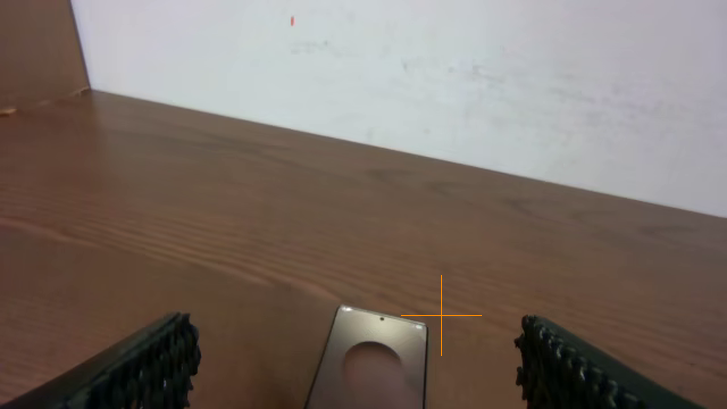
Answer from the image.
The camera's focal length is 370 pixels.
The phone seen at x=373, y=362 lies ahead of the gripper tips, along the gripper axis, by 5 inches.
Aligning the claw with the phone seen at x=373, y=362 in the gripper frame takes 0 inches right and 6 inches down.
